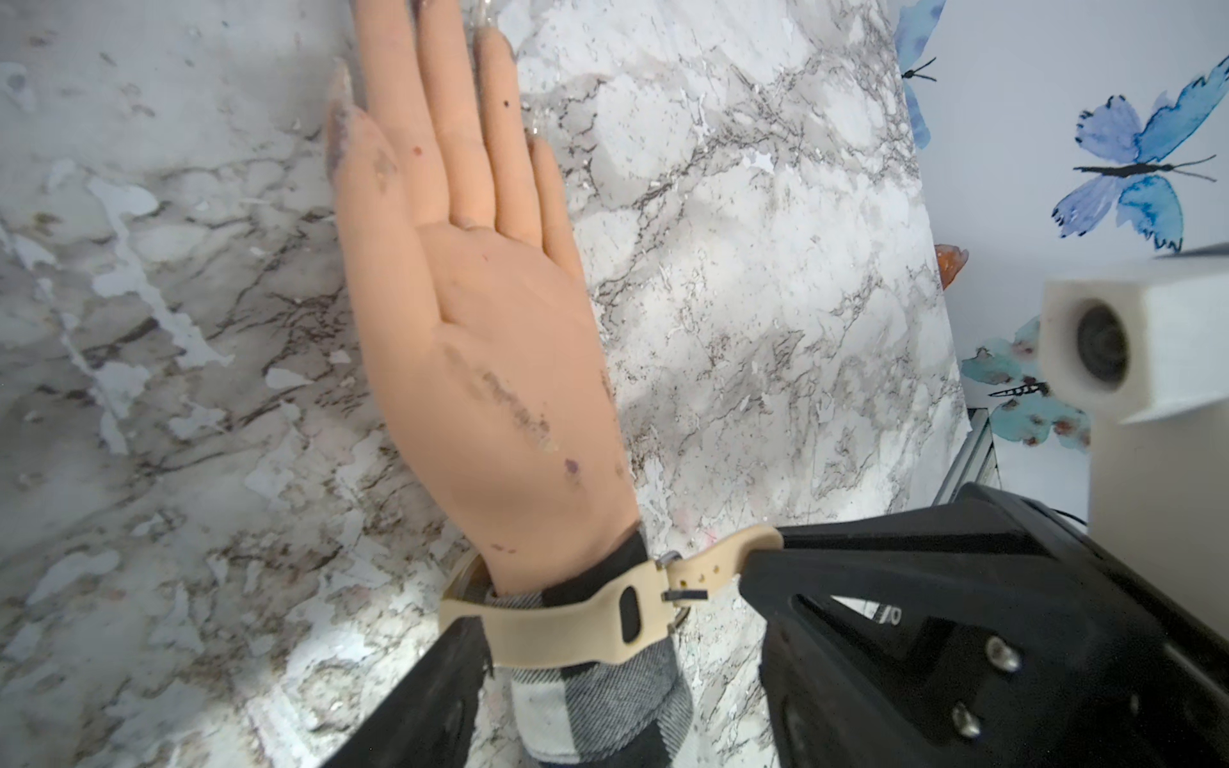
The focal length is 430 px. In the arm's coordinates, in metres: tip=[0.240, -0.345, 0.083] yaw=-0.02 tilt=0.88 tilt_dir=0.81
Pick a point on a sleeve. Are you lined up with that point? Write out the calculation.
Sleeve: at (599, 715)
Going straight down, the gripper lands at: (568, 609)
Error right in the picture: about 0.012 m
Error up in the picture: about -0.029 m
Picture right, in the arm's axes = (cos(yaw), sin(yaw)) = (cos(-0.02), sin(-0.02)) = (1.000, -0.020)
Picture up, in the arm's axes = (-sin(yaw), cos(yaw)) = (0.020, 1.000)
Move = error right * picture right + error up * picture up = 0.012 * (1.000, -0.020) + (-0.029) * (0.020, 1.000) = (0.011, -0.029) m
Target = tip + move = (0.240, -0.345) + (0.011, -0.029) = (0.251, -0.374) m
Length of the move = sqrt(0.011^2 + (-0.029)^2) = 0.031 m
Lined up (within 0.02 m)? 0.031 >= 0.02, so no
